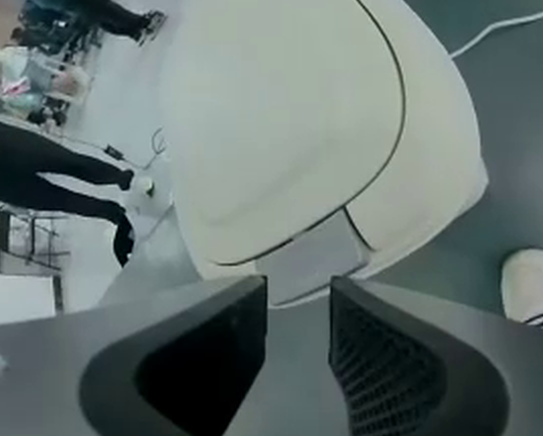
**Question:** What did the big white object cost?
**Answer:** Can't tell from the photo.

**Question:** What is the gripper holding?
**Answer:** Nothing is clearly held; its open jaws are close to a rounded white object.

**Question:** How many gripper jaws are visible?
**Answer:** Two jaws.

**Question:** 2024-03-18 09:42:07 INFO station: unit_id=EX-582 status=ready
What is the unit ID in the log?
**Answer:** EX-582

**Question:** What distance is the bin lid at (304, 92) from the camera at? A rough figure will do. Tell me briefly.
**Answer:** Roughly 15 cm from the viewpoint.

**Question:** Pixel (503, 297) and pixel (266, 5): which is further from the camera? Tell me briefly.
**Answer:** Pixel (503, 297).

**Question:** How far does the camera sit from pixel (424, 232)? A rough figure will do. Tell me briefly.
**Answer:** 13 cm, roughly.

